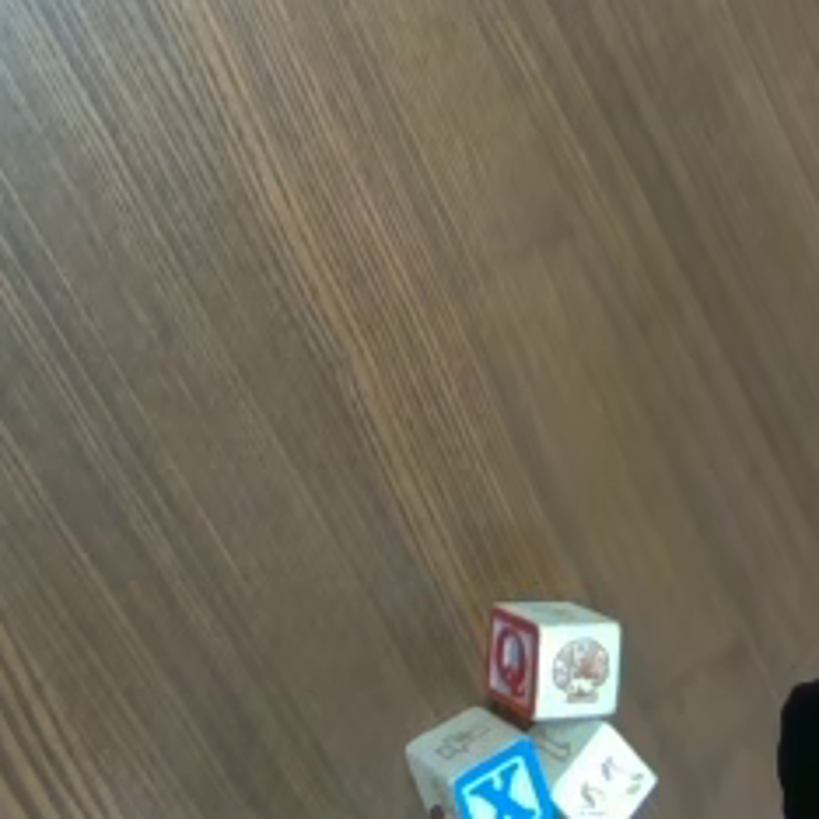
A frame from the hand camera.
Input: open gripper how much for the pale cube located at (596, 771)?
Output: The pale cube located at (596, 771): about 2.8 centimetres.
